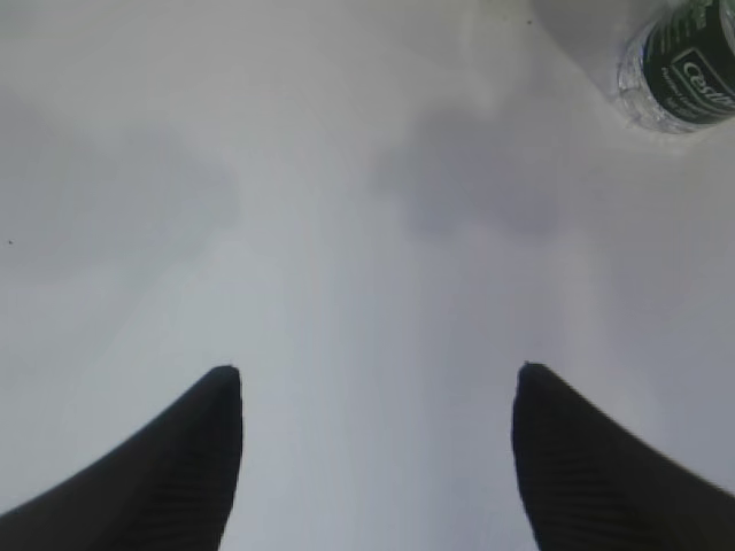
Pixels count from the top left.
How much more must the gripper move forward for its fingers to be level with the bottle in cm?
Answer: About 16.0 centimetres along the axis.
What's the left-right separation from the fingertips to the bottle in cm?
Answer: My estimate is 13.1 centimetres right.
in the cam frame, jaws up or down toward the bottle
Answer: Move up in the image.
